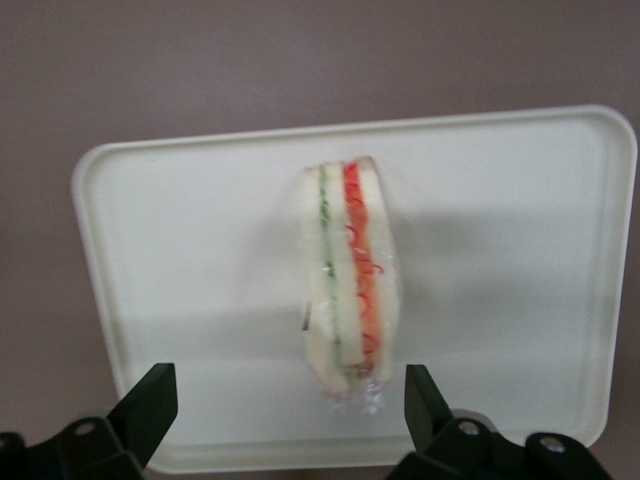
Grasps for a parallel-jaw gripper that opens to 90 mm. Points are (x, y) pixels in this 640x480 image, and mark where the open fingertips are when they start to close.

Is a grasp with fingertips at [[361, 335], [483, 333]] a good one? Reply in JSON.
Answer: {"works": false, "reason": "finger_hits_object"}

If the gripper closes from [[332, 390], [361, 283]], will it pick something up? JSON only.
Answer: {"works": false, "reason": "finger_hits_object"}

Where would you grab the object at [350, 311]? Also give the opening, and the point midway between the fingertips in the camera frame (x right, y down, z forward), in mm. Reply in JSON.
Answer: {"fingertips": [[289, 280], [412, 273]], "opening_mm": 79, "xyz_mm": [18, 20, 248]}

